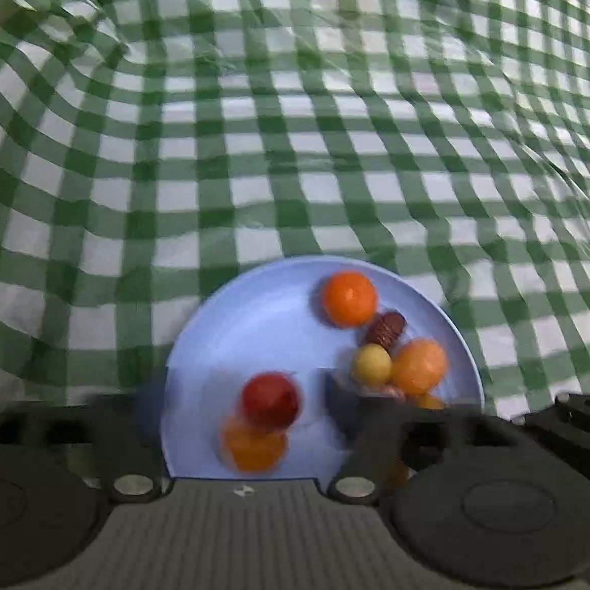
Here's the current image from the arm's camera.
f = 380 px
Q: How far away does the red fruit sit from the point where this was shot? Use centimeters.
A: about 18.3 centimeters
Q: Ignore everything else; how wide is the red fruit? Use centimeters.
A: about 3.1 centimeters
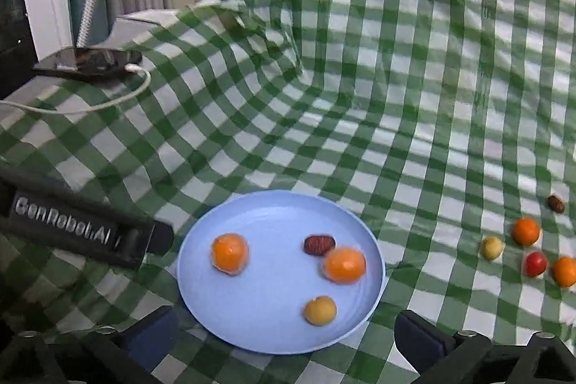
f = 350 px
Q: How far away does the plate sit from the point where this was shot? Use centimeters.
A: about 30.5 centimeters
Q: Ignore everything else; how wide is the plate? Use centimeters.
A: about 19.7 centimeters
